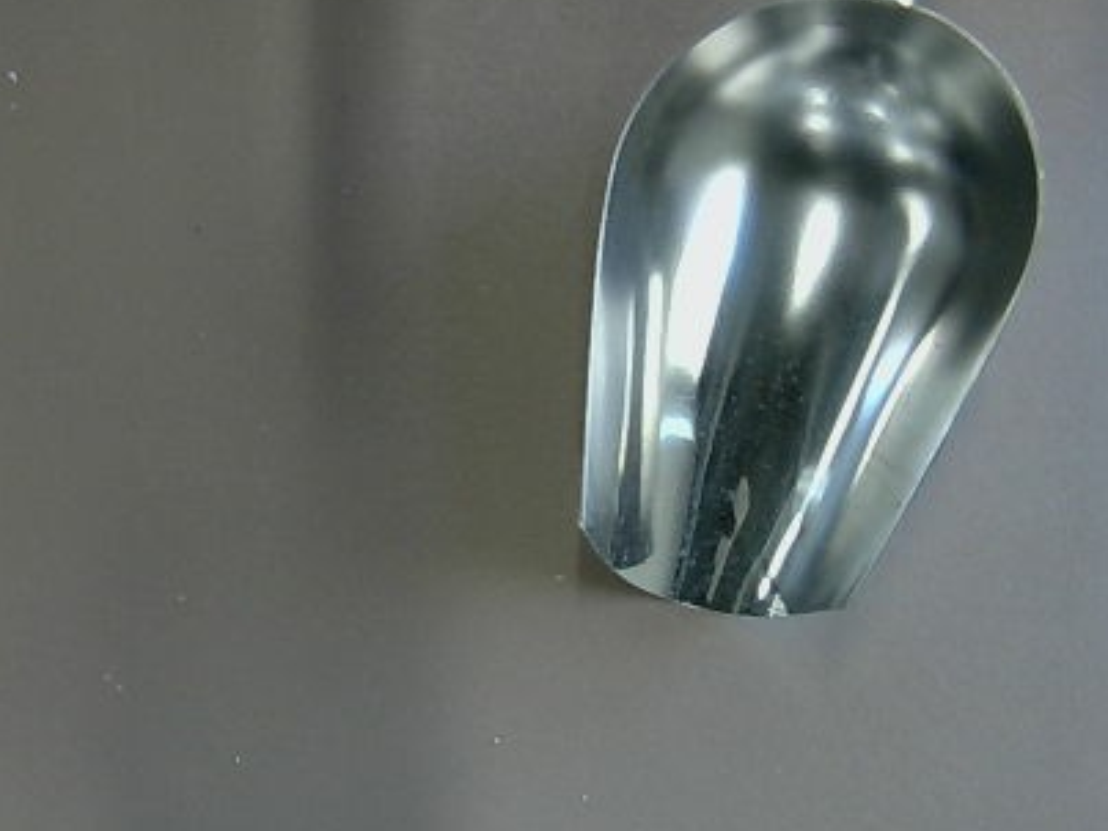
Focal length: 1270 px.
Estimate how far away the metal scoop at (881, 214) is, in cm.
28.9
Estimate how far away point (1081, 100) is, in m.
0.325
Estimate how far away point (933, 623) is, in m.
0.323
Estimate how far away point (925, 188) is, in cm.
30.0
